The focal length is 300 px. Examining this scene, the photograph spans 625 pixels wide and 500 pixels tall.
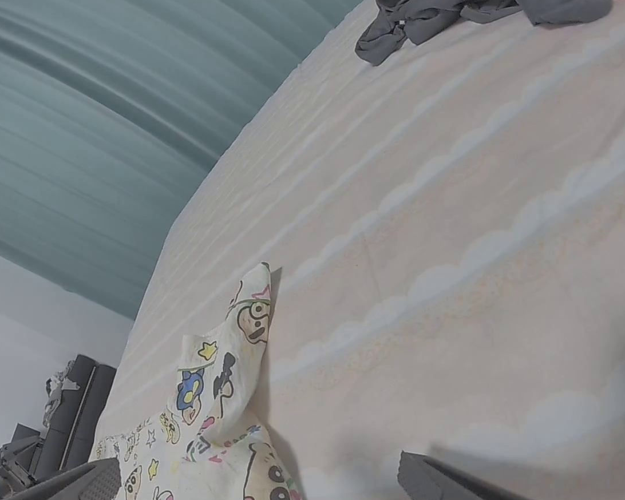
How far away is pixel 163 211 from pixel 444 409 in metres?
1.782

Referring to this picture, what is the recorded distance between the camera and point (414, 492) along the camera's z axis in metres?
0.071

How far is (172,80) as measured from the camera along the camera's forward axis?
3.898 feet

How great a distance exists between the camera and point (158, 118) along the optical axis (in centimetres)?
127.9

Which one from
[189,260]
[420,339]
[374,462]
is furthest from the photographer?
[189,260]

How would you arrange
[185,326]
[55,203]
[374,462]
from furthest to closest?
[55,203] > [185,326] > [374,462]

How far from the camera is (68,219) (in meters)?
1.527

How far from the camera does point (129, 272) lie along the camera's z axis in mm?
1883

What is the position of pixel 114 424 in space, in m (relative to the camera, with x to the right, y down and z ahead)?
(-0.401, 0.349, 0.450)

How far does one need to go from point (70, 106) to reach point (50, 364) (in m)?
1.818

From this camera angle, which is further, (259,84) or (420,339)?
(259,84)

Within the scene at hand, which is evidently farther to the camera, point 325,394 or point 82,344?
point 82,344

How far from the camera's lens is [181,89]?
1.217m

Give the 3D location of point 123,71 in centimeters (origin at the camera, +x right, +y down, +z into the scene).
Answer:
(-79.7, -86.3, 111.2)

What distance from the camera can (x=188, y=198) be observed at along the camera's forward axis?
157.6cm

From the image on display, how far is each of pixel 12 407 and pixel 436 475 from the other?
8.426 ft

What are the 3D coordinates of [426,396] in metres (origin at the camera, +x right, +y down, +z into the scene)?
(0.049, 0.058, 0.112)

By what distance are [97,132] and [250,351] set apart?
1640 mm

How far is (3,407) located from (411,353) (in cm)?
256.6

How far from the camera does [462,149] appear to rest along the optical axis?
7.07 inches

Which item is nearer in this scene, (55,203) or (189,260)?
(189,260)

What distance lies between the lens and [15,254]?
61.10 inches

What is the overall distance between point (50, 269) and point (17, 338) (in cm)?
59.6
